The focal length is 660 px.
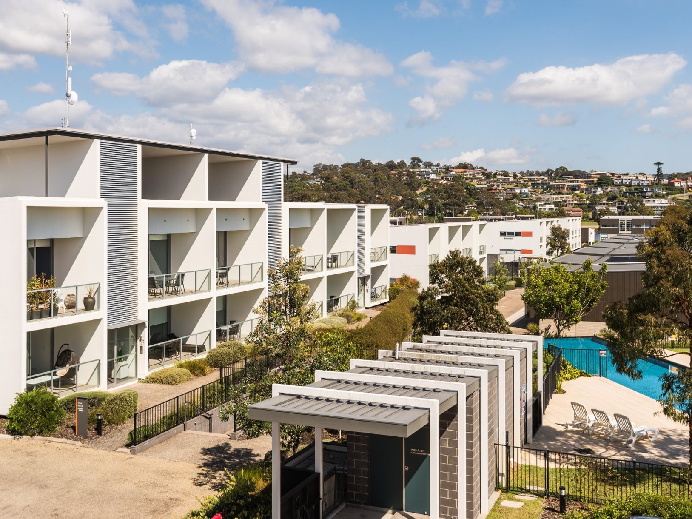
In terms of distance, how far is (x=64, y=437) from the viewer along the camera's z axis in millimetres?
18630

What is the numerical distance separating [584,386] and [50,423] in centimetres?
2015

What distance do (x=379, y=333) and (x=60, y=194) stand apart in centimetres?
1359

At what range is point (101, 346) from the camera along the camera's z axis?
909 inches

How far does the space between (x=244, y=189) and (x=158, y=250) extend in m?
6.20

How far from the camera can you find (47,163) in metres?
23.9

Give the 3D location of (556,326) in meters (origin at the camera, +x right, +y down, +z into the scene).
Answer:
(12.56, 4.03, 39.22)

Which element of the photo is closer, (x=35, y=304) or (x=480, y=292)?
(x=35, y=304)

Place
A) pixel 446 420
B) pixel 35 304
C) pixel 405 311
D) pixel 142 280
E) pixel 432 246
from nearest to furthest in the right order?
pixel 446 420 < pixel 35 304 < pixel 142 280 < pixel 405 311 < pixel 432 246

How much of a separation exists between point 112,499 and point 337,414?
6.76 m

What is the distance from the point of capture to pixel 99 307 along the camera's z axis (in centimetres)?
2306

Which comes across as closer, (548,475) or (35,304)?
(548,475)

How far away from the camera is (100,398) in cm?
1971

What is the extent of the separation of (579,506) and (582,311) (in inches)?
1012

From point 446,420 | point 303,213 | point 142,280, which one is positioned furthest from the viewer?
point 303,213

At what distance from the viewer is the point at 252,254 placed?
3269 centimetres

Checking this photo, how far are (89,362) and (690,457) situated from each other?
18.5m

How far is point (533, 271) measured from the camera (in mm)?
35929

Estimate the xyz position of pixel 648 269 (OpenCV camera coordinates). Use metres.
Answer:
(7.30, 0.24, 15.85)

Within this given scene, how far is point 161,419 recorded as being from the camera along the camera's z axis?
19.2 m

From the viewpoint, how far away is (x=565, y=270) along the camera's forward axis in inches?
1388

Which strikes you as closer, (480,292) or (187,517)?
(187,517)

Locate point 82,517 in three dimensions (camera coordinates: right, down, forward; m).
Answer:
(-5.49, 5.37, 13.61)
